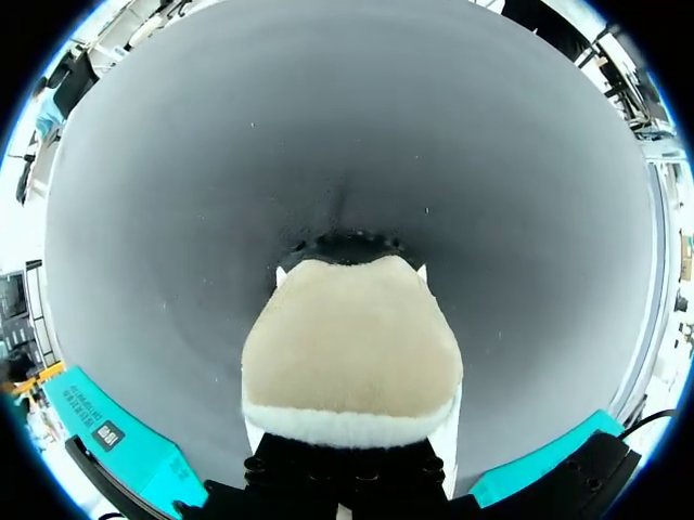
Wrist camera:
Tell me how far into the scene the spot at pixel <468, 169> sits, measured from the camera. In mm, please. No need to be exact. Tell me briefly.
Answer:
Somewhere near 137 mm.
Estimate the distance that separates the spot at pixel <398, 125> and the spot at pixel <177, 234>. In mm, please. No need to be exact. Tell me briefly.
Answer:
Around 187 mm, point to point.
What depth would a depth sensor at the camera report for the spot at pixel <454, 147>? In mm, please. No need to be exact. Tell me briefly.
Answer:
Somewhere near 136 mm.
